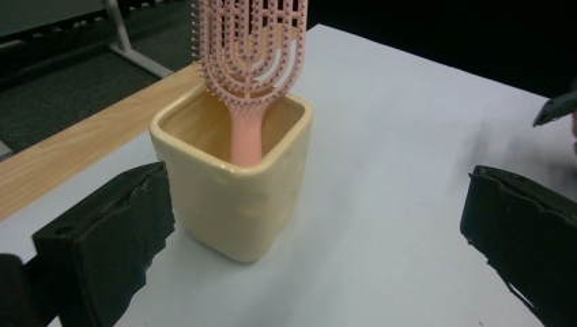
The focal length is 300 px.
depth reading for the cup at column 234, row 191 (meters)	0.163
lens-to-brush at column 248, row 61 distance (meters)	0.193
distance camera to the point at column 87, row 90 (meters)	1.398
